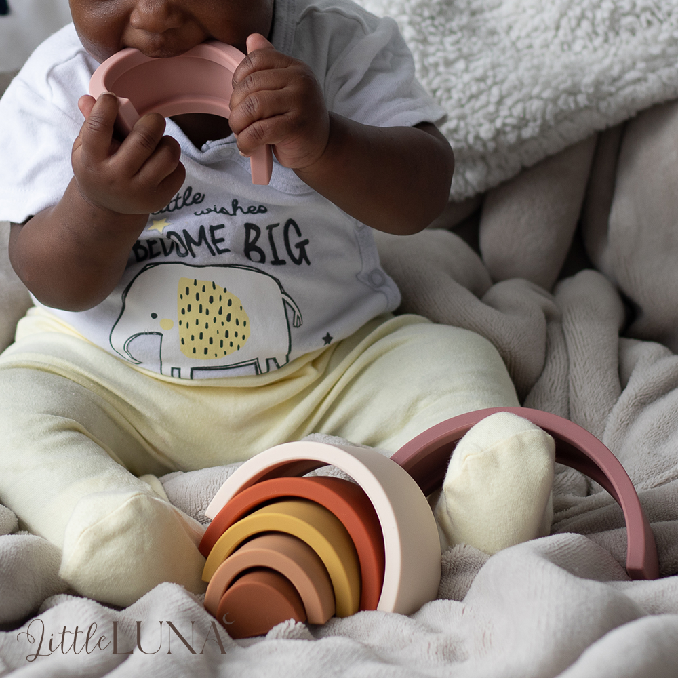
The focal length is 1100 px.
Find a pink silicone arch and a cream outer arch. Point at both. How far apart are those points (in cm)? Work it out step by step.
Pink silicone arch: pixel (567, 452), depth ≈ 50.2 cm
Cream outer arch: pixel (380, 489), depth ≈ 44.5 cm
Difference in the image plane ≈ 8.8 cm
Depth difference = 50.2 - 44.5 = 5.7 cm
Straight-line distance = √(difference in the image plane² + depth difference²) = √(8.8² + 5.7²) = 10.5 cm
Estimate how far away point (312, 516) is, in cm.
44.7
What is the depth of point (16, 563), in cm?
44.3
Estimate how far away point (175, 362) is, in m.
0.60
